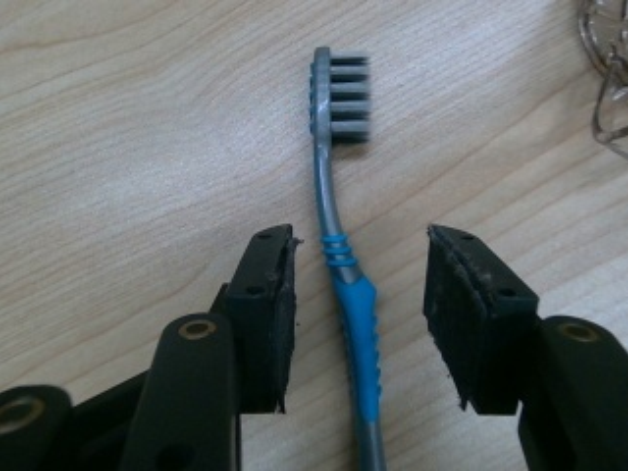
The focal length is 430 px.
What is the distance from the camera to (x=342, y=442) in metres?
0.123

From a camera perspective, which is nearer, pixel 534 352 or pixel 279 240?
pixel 534 352

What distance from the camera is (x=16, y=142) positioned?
0.137 m

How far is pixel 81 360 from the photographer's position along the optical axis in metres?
0.130

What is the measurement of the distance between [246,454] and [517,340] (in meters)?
0.088

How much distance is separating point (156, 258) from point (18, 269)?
0.044 m

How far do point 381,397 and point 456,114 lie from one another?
0.287ft

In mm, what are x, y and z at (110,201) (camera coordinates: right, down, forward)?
(-63, -11, 134)

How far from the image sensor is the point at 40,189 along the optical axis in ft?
0.444

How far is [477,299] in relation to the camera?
7.4 cm

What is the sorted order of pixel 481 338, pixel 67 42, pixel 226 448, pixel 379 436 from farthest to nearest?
pixel 67 42 → pixel 379 436 → pixel 481 338 → pixel 226 448

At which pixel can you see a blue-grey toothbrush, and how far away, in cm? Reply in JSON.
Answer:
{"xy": [350, 285], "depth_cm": 11.6}

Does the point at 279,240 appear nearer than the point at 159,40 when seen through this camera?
Yes

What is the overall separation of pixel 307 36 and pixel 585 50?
8.6cm

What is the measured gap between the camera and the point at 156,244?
132 mm

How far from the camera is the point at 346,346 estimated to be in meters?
0.125

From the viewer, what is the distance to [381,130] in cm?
13.0

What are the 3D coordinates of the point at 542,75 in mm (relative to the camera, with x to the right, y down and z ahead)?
(70, -49, 129)
